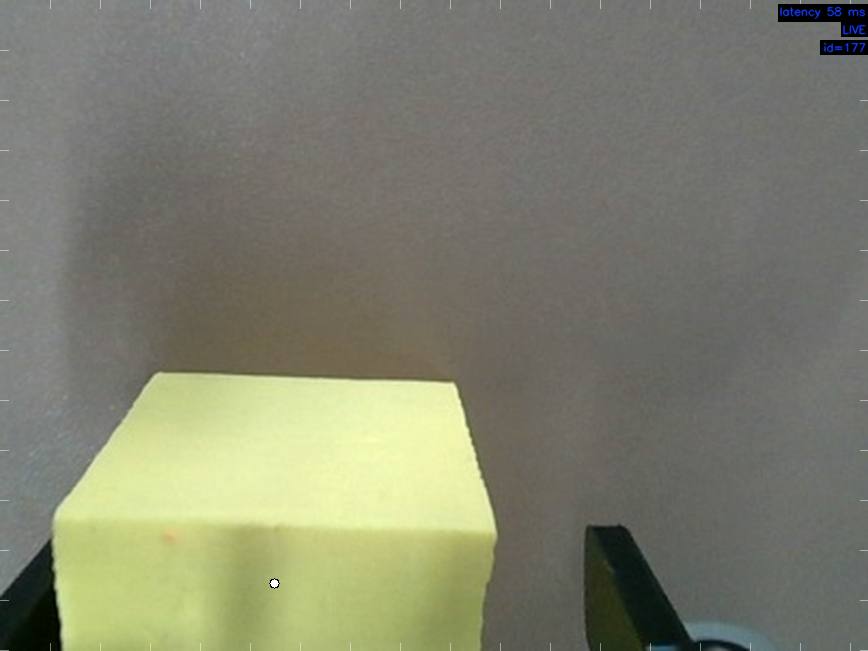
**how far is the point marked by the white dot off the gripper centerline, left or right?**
Left 0.6 cm

